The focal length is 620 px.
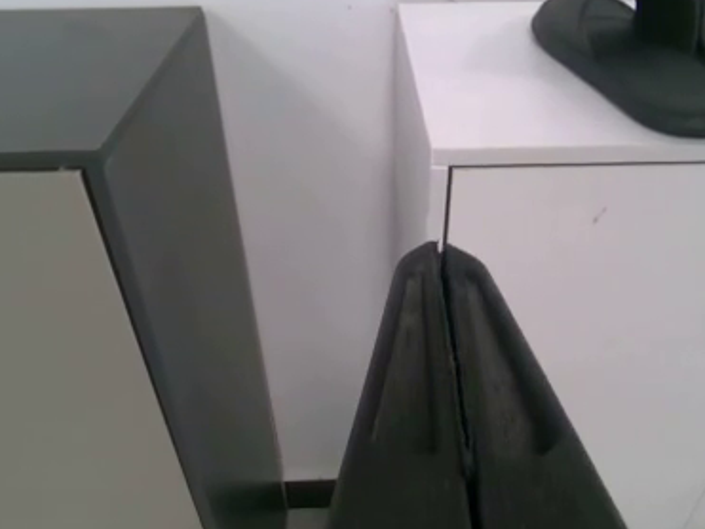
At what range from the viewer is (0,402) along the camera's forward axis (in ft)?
1.494

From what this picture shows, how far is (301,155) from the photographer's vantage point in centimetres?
64.4

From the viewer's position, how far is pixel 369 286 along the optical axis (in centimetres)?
74.2

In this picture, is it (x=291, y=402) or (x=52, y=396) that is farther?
(x=291, y=402)

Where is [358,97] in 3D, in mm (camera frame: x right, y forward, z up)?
(7, 608, 159)

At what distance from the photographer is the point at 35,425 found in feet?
1.555

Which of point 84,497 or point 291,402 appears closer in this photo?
point 84,497

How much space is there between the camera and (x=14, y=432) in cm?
47.8

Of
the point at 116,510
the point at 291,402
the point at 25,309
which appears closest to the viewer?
the point at 25,309

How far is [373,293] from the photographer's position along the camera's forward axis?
750 millimetres

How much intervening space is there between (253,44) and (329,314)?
32.8cm

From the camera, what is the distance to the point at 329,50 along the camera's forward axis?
0.583 meters

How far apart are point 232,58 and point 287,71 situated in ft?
0.168

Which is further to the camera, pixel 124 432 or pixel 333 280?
pixel 333 280

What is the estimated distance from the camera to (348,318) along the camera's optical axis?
0.774 metres

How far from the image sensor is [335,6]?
1.845ft

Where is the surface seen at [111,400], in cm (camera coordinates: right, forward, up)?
(-17.4, 45.7, -9.9)

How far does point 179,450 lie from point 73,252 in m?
0.204

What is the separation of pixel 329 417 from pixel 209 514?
345mm

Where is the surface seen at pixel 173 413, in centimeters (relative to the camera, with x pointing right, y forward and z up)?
(-13.4, 47.5, -11.3)

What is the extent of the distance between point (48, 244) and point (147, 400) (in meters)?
0.145

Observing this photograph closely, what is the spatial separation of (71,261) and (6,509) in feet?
0.995

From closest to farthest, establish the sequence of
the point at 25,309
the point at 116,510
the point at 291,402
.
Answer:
1. the point at 25,309
2. the point at 116,510
3. the point at 291,402
